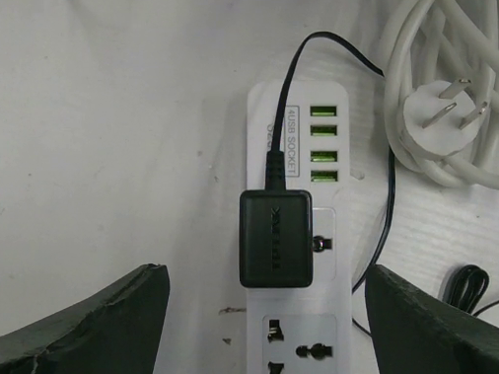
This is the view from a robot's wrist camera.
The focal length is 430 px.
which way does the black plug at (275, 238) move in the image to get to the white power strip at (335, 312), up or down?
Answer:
Down
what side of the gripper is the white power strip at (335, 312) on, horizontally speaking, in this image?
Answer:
Right
